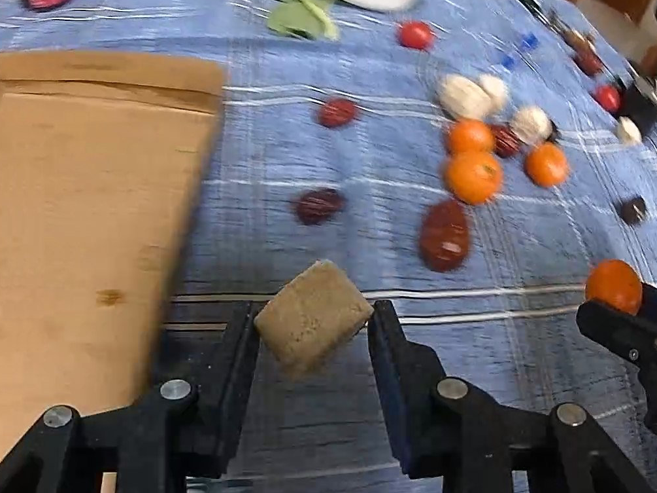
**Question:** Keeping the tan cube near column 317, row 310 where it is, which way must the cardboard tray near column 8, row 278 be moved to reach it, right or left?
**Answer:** right

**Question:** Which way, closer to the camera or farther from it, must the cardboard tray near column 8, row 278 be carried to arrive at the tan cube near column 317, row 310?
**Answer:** closer

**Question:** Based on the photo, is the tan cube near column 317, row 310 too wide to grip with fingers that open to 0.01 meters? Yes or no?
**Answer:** yes

